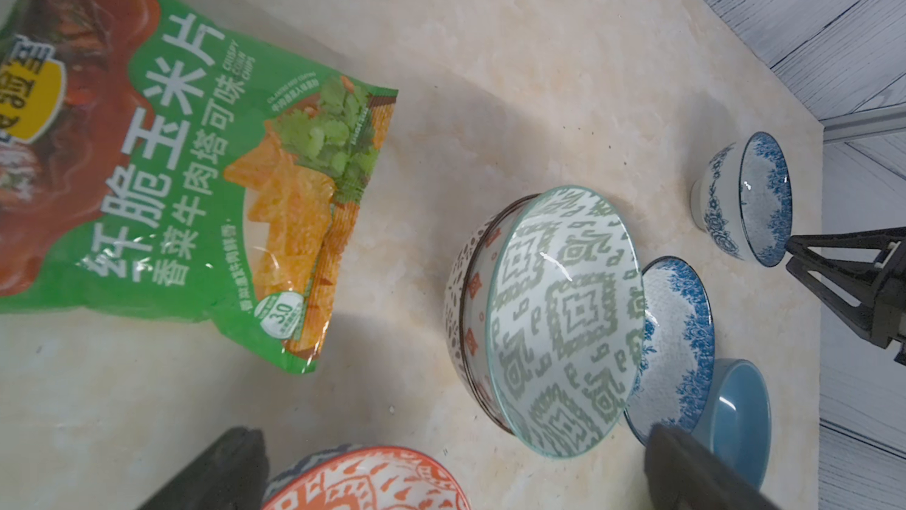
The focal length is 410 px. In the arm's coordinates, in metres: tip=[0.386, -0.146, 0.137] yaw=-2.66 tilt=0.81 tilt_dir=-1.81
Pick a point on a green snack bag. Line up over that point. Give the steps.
Green snack bag: at (126, 164)
Going straight down, the gripper lands at: (311, 351)
Error right in the picture: about -0.067 m
Error up in the picture: about 0.067 m
Picture right, in the arm's axes = (cos(yaw), sin(yaw)) = (cos(-2.66), sin(-2.66)) = (-0.886, -0.463)
Picture up, in the arm's axes = (-sin(yaw), cos(yaw)) = (0.463, -0.886)
Move = error right * picture right + error up * picture up = -0.067 * (-0.886, -0.463) + 0.067 * (0.463, -0.886) = (0.090, -0.028) m
New position = tip + move = (0.386, -0.146) + (0.090, -0.028) = (0.476, -0.174) m
Length of the move = sqrt(0.090^2 + (-0.028)^2) = 0.094 m
Lined up to begin with (within 0.02 m)? 0.094 >= 0.02, so no
